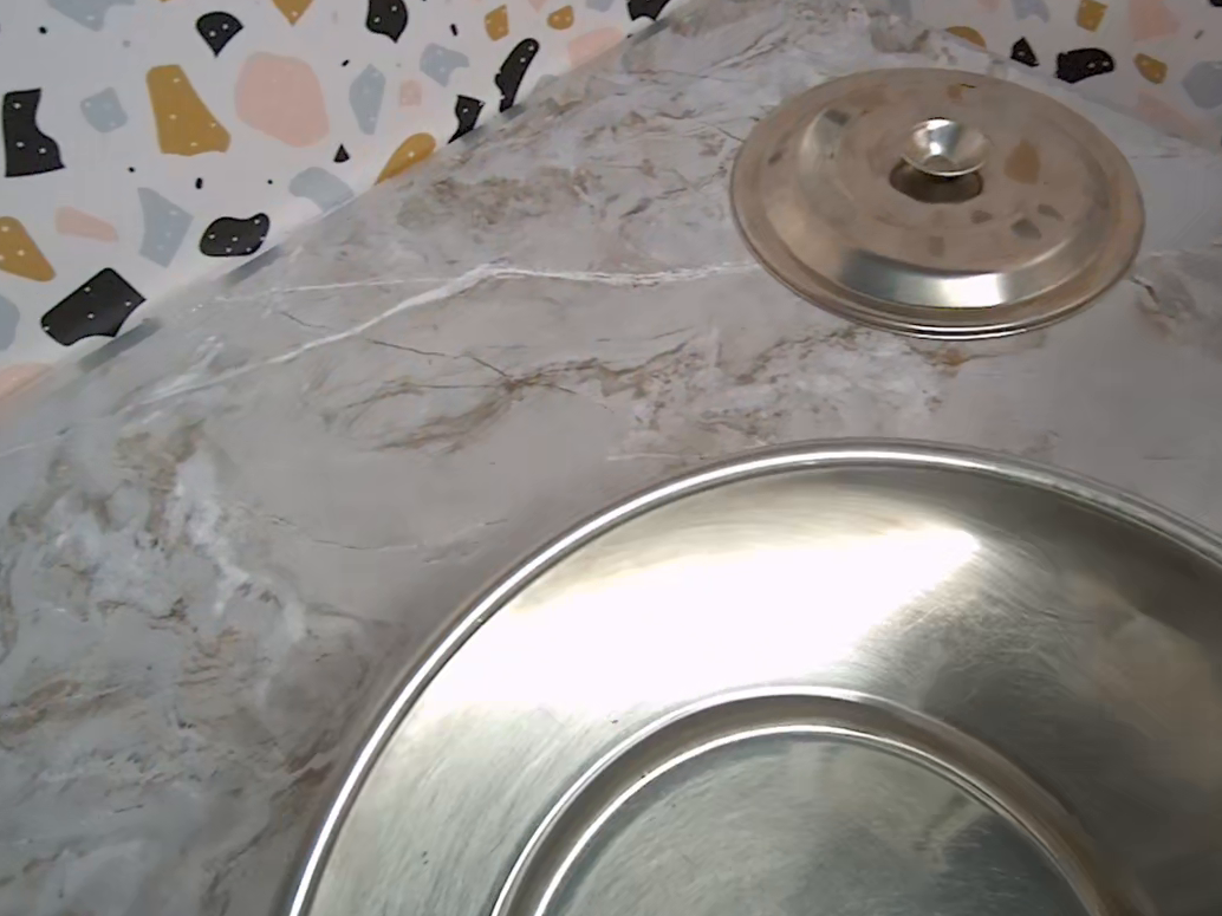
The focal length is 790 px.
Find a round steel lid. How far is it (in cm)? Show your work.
Position in the image: (935, 202)
Edges: (733, 202), (1141, 202)
Apparent size = 1141 - 733 = 408 px
Physical size: about 25.9 cm
Depth = focal length * physical size / apparent size = 790 * 25.9 / 408 = 50.1 cm
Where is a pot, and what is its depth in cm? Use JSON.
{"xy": [896, 729], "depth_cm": 33.0}
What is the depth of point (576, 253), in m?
0.510
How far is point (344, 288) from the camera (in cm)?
50.4
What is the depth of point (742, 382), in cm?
45.0
